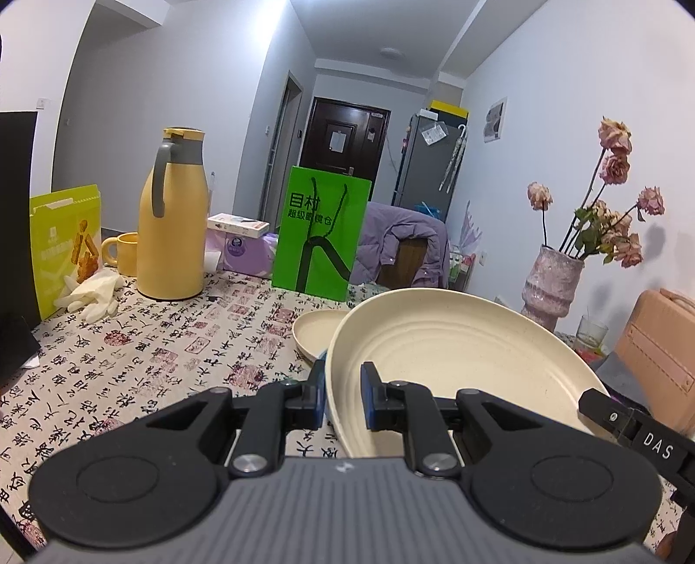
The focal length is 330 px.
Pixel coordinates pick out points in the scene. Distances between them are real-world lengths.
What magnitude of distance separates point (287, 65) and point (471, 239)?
2.756m

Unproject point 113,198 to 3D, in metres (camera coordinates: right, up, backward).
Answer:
(-2.554, 0.982, -2.792)

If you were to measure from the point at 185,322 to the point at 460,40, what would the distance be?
326.3 centimetres

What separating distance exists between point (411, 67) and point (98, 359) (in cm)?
474.9

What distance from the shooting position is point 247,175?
298.7cm

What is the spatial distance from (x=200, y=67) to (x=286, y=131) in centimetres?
170.5

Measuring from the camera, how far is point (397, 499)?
0.160 feet

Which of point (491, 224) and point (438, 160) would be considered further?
point (438, 160)

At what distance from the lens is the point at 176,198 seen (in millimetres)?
492

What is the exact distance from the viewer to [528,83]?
61.46 inches

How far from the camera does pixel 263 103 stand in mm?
2768

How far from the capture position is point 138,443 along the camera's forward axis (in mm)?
56

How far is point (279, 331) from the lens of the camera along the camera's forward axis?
55.1 cm

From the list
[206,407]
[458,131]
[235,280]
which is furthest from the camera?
[458,131]

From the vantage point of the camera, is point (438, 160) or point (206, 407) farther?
point (438, 160)

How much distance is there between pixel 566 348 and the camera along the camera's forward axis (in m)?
0.201

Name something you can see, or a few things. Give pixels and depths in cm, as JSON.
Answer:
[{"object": "patterned tablecloth", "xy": [174, 347], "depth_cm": 42.6}, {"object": "green bag", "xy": [322, 234], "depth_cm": 69.6}, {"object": "big cream plate", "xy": [456, 343], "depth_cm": 21.8}, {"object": "yellow jug", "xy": [172, 217], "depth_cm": 49.8}]

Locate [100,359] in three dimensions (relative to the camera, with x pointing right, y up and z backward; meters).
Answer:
(-0.337, -0.097, -0.346)
